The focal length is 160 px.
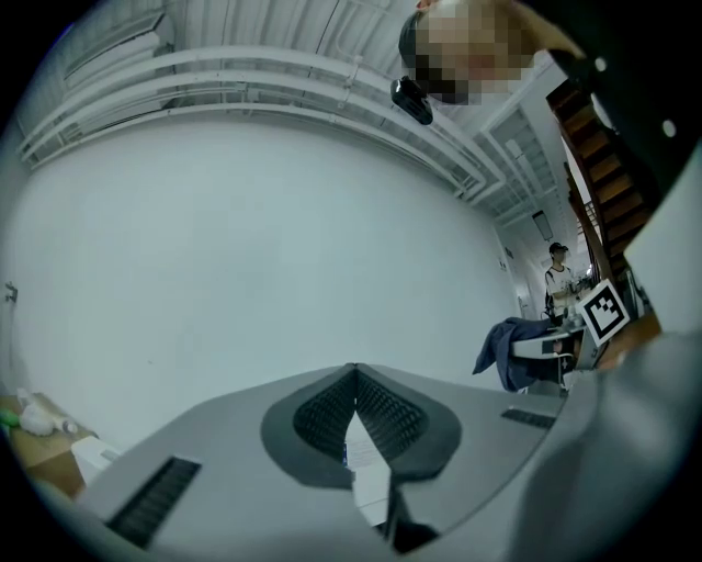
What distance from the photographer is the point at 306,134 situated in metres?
0.876

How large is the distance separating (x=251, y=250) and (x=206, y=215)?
261mm

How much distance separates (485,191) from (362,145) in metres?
1.349

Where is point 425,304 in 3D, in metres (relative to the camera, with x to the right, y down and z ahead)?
(0.371, 0.115, 0.765)

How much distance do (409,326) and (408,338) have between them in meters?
0.054

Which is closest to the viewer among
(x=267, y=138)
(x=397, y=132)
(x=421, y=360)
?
(x=421, y=360)

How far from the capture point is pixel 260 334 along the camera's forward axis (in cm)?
47.4

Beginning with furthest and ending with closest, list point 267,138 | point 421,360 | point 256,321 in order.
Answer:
1. point 267,138
2. point 421,360
3. point 256,321

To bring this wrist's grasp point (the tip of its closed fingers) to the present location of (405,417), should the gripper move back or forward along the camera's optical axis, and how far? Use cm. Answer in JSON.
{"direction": "back", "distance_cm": 4.8}

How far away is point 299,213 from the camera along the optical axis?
66.7cm

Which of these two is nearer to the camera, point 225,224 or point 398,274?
point 225,224

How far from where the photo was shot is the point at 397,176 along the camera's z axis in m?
1.078

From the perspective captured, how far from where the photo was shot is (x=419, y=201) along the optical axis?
3.512ft

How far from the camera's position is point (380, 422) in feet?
0.258

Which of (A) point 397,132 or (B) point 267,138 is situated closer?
(B) point 267,138

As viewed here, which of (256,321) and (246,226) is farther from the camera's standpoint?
(246,226)

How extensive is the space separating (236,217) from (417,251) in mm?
884

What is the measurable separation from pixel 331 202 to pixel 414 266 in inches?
20.57

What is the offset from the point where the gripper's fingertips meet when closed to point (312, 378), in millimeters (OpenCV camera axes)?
(-129, 261, 374)

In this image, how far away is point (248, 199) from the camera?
597mm

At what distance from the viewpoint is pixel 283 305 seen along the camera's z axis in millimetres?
529

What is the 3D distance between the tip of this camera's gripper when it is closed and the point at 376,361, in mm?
544

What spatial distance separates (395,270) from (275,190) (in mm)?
667

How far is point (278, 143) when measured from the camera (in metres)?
0.763

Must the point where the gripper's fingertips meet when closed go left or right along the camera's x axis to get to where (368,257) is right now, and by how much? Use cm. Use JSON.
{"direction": "right", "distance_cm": 7.4}

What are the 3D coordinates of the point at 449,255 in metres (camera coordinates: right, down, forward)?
(0.663, -0.174, 0.996)

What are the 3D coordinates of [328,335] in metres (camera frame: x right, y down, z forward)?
(-0.073, 0.187, 0.553)
